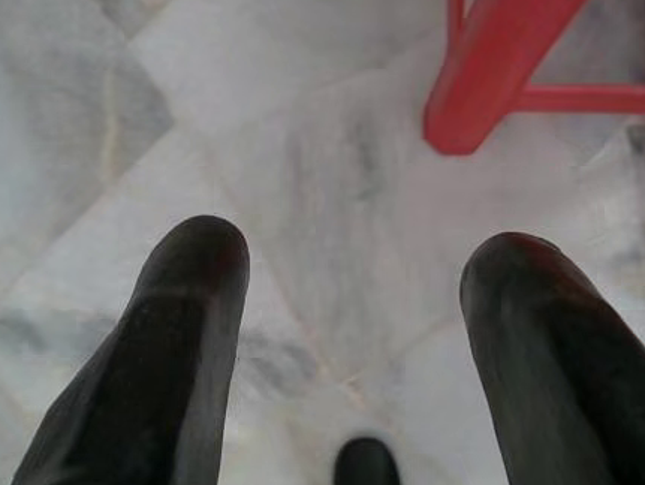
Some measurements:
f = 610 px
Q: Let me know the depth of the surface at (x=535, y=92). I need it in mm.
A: 584mm
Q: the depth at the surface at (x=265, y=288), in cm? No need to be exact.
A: 68cm
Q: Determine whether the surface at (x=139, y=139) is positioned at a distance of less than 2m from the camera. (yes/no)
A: Yes
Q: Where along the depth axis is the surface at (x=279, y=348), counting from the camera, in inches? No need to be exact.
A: 26in
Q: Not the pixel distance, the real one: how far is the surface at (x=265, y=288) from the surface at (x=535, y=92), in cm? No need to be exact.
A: 34cm
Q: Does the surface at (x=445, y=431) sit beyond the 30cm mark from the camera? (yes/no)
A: Yes
